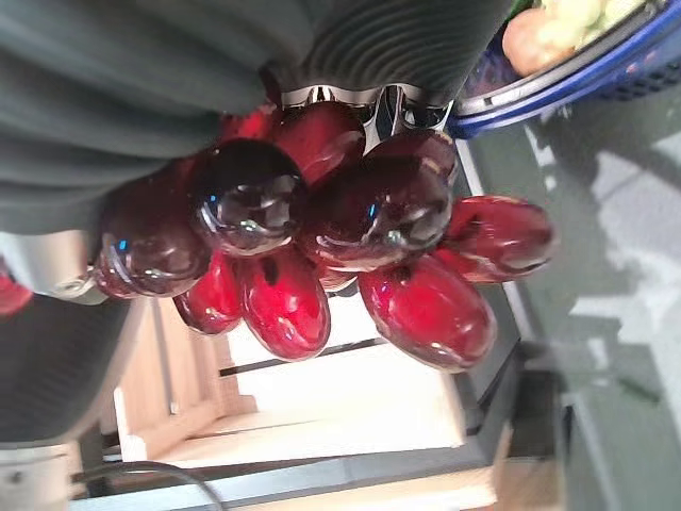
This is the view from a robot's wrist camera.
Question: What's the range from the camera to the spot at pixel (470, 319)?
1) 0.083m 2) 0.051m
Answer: 1

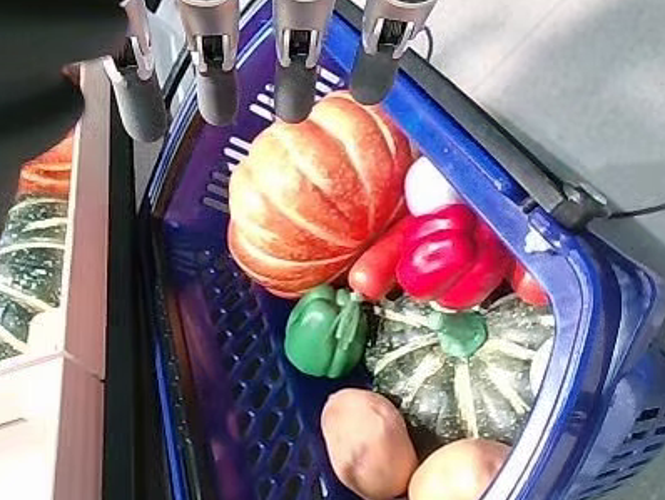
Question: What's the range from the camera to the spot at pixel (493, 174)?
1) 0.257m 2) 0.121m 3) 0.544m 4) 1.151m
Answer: 1

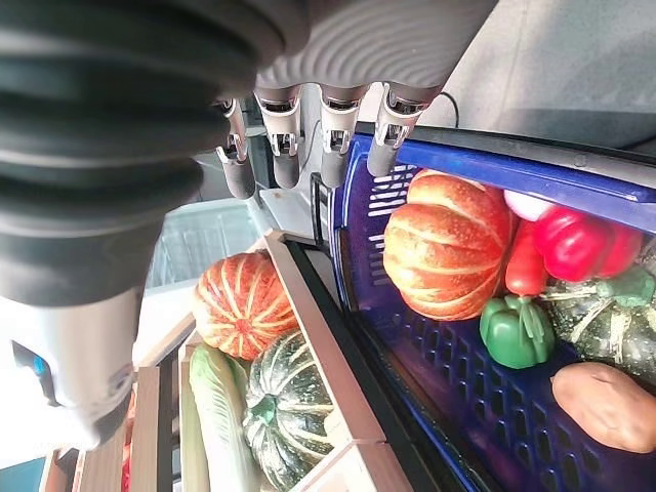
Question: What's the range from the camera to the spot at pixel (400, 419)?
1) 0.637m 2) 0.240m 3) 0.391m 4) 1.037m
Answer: 3

